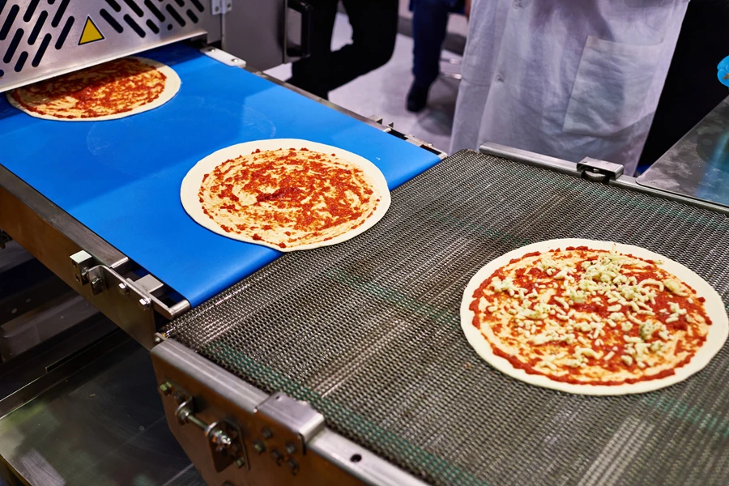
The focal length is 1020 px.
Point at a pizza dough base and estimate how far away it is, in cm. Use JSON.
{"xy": [275, 145], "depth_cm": 153.7}
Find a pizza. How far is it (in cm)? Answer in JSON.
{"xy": [286, 193], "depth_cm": 144.0}
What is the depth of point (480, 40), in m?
1.89
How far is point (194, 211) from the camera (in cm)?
137.4
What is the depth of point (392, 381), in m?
1.14
